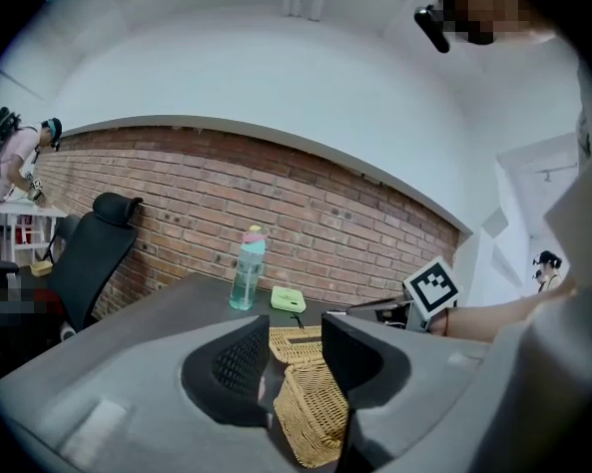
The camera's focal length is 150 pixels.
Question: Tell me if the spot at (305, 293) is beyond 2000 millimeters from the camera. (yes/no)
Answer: No.

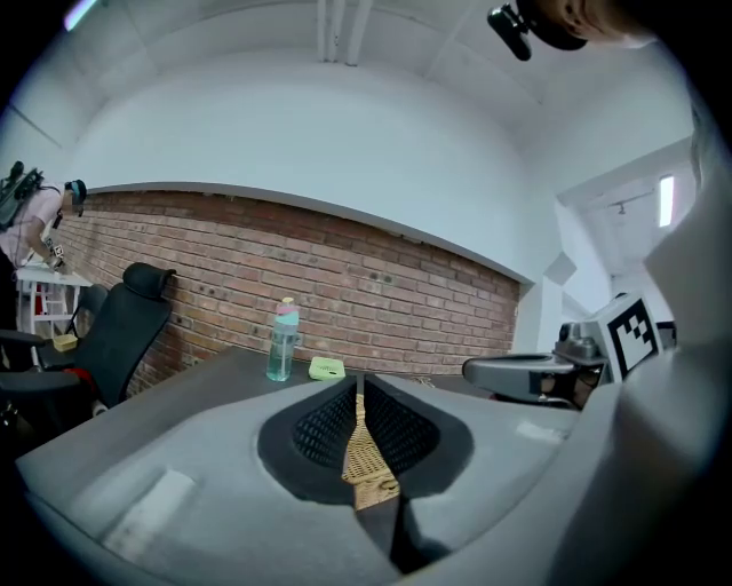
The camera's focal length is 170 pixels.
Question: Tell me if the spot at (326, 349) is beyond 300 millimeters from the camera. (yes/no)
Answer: Yes.

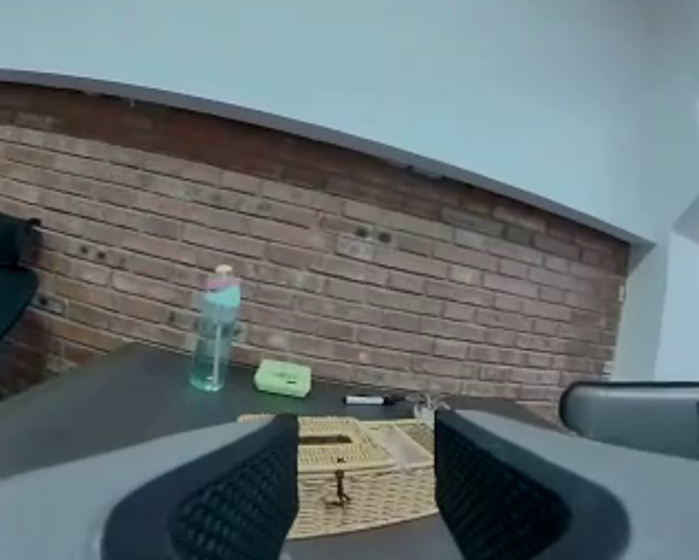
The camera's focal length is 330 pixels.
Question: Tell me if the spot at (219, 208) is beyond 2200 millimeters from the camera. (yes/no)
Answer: No.

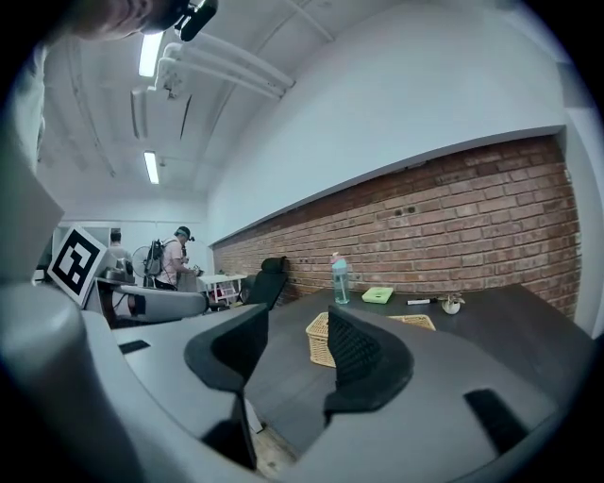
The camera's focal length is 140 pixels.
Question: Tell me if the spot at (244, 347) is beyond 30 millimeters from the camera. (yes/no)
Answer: Yes.

